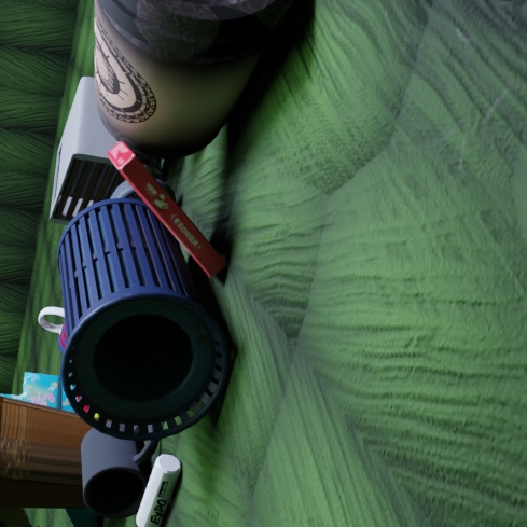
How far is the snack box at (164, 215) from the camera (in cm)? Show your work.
Edge pixels: (112, 147), (223, 275)
Physical size ≈ 15.5 cm
Size in pixels = √((223 − 112)² + (275 − 147)²) = 169 px
Focal length ≈ 990 px
Depth = focal length × physical size ÷ size in pixels = 990 × 15.5 ÷ 169 = 90.8 cm
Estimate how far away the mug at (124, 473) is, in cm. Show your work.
Edge pixels: (108, 434), (108, 518)
Physical size ≈ 9.0 cm
Size in pixels = 518 − 434 = 84 px
Depth = focal length × physical size ÷ size in pixels = 990 × 9.0 ÷ 84 = 106.1 cm
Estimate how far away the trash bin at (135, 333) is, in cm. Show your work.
Edge pixels: (138, 198), (138, 440)
Physical size ≈ 22.6 cm
Size in pixels = 440 − 198 = 242 px
Depth = focal length × physical size ÷ size in pixels = 990 × 22.6 ÷ 242 = 92.5 cm
